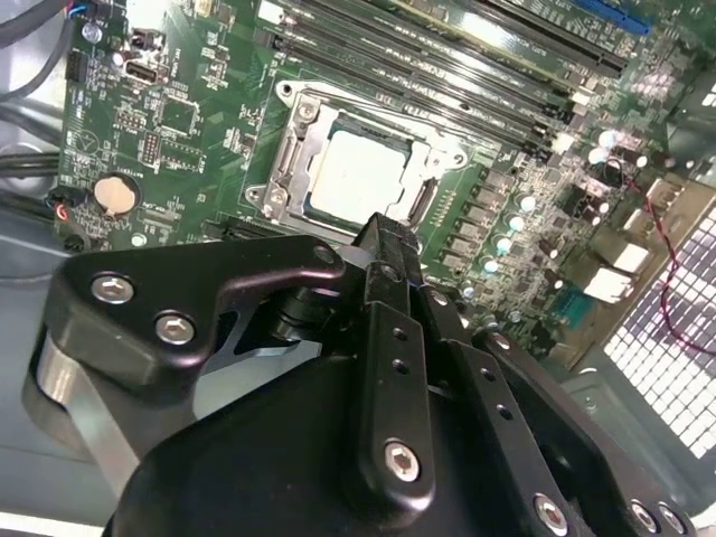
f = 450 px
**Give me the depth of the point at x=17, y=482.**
13.2 cm or so.

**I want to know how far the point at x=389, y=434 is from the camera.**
The depth is 6.8 cm.

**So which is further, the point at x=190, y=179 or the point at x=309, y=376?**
I think the point at x=190, y=179.

